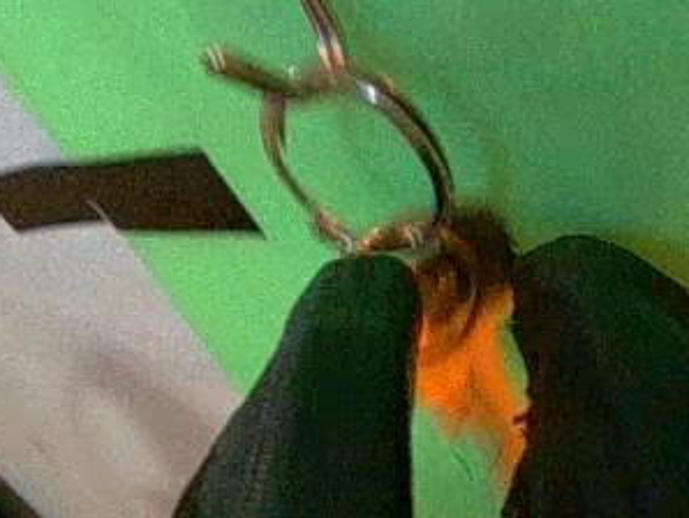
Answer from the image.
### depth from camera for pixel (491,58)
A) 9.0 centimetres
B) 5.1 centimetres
A

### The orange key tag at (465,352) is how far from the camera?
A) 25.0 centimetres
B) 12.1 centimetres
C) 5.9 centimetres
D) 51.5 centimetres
B

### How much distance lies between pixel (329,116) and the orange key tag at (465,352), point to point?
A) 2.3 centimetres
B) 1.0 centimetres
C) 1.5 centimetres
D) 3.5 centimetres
D

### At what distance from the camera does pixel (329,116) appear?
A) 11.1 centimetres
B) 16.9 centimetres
A

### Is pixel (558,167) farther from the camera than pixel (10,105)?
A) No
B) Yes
A

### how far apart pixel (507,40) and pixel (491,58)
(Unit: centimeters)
0.3 centimetres

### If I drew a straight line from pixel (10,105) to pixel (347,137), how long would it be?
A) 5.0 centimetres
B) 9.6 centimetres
B

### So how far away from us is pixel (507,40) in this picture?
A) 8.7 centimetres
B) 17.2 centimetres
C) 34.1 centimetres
A

